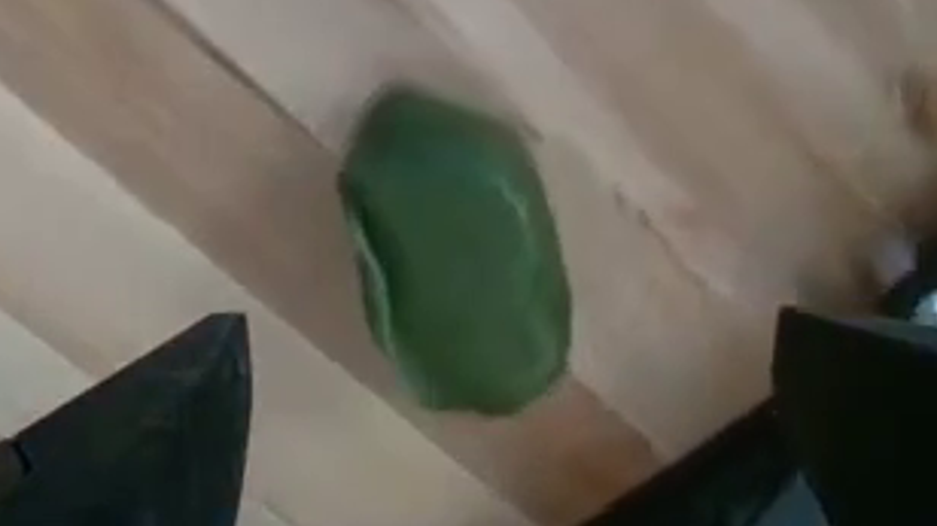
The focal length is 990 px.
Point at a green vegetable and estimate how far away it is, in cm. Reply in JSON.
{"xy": [457, 250], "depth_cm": 20.5}
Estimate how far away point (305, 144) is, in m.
0.24
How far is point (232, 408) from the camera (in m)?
0.10
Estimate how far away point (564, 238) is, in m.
0.26
